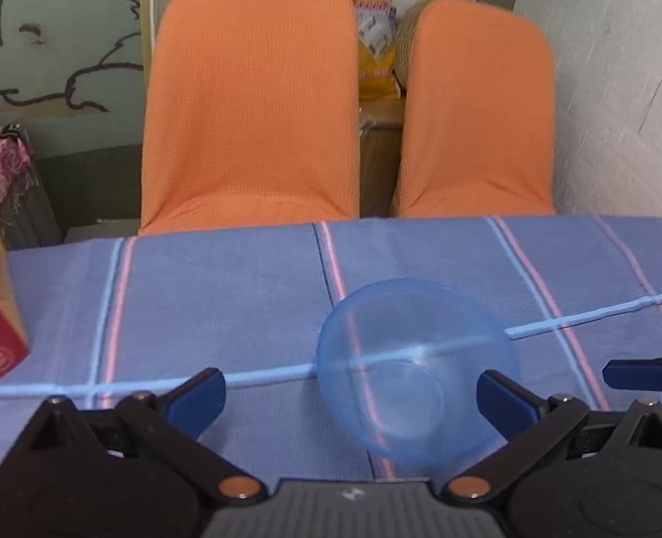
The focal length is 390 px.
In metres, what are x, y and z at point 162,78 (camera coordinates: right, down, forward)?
(-0.273, -0.303, 0.531)

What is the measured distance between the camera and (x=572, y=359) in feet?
0.716

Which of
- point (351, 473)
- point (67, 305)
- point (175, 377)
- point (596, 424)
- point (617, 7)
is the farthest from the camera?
point (617, 7)

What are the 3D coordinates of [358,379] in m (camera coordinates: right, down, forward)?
(0.014, 0.058, 0.200)

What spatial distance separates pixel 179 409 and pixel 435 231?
0.780ft

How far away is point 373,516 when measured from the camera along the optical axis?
0.051 m

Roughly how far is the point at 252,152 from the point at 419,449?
55.2cm

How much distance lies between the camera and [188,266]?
24.2 centimetres

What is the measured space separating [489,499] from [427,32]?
2.347 feet

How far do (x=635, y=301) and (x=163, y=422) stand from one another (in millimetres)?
350

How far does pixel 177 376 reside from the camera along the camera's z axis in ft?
0.624

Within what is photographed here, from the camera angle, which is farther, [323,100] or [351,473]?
[323,100]

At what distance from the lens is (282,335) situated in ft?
0.705

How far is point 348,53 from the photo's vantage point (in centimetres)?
54.7

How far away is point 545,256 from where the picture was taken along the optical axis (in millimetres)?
286

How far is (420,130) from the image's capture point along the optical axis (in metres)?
0.664

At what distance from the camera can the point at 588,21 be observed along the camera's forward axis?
65.1cm

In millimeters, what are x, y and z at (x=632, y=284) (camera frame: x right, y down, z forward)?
(270, 12, 276)

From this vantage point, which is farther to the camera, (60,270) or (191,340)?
(60,270)

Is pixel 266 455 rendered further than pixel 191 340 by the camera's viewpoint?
No

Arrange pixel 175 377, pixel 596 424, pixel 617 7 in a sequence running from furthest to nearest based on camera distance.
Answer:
pixel 617 7 > pixel 175 377 > pixel 596 424

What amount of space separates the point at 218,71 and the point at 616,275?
59.6cm

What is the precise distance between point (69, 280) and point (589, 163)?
3.273 ft
